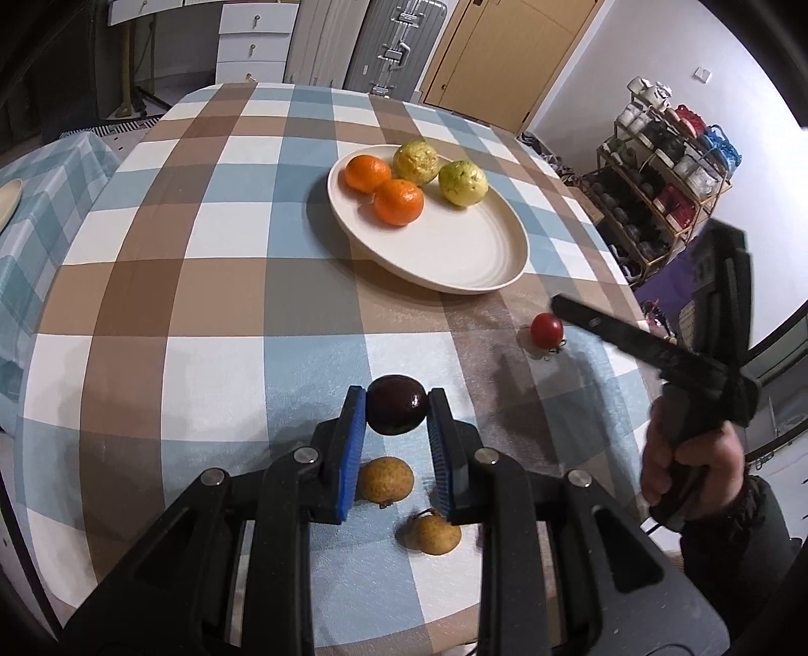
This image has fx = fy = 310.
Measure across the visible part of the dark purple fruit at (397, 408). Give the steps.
Physical size ≈ 2.6 cm
Edges: (397, 374), (397, 435)
Apparent size = 435 - 374 = 61 px
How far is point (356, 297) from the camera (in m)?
0.219
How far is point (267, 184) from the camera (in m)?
0.253
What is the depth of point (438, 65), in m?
1.555
